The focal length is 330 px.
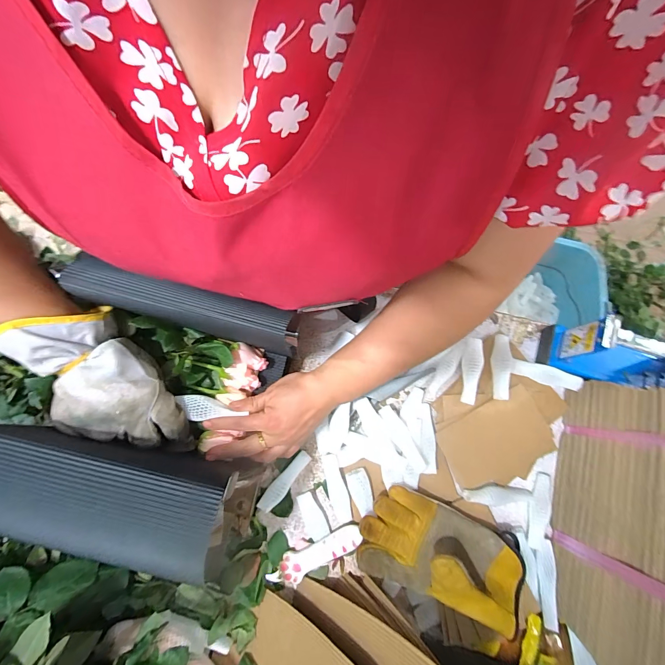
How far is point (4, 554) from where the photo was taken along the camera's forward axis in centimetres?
41.0

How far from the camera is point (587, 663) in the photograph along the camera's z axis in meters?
0.398

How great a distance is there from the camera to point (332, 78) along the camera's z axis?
139 millimetres

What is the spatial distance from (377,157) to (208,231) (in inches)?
3.60

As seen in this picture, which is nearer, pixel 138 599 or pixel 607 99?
pixel 607 99

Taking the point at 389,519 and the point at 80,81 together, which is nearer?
the point at 80,81

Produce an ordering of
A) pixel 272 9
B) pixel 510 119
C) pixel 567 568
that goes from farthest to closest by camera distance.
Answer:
pixel 567 568, pixel 510 119, pixel 272 9

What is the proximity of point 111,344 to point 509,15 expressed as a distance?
378 mm

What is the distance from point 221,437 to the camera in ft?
1.229

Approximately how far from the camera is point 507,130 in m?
0.147

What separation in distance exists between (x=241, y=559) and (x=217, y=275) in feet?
1.282

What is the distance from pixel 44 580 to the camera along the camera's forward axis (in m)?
0.348

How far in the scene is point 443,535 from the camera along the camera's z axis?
412mm

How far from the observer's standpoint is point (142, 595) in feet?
1.317

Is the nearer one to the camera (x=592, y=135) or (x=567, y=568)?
(x=592, y=135)

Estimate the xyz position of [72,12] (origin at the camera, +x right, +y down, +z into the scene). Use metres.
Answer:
(-0.105, -0.130, 0.134)

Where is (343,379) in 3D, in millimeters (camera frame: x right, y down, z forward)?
(11, 50, 354)

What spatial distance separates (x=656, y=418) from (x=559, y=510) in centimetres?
17.2

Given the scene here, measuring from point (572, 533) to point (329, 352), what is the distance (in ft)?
1.237

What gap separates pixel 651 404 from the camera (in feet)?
1.169

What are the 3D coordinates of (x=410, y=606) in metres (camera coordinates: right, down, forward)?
(0.098, 0.343, 0.415)

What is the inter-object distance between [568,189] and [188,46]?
0.191 m

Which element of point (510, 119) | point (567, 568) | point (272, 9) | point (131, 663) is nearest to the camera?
point (272, 9)
